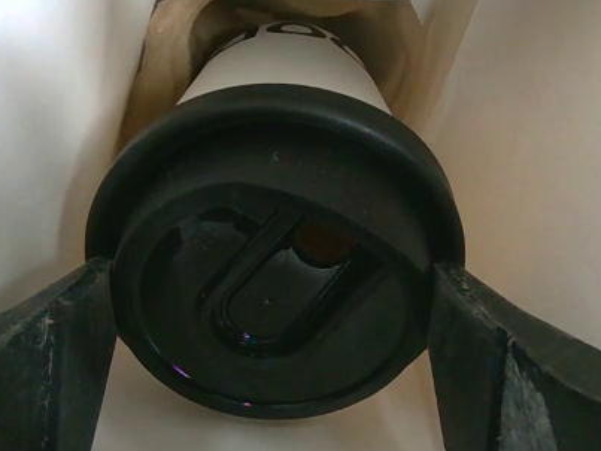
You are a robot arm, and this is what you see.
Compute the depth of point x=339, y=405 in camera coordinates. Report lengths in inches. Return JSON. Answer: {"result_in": 6.2}
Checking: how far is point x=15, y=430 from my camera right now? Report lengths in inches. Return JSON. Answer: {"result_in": 3.7}
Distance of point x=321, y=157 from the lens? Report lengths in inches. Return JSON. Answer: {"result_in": 5.1}
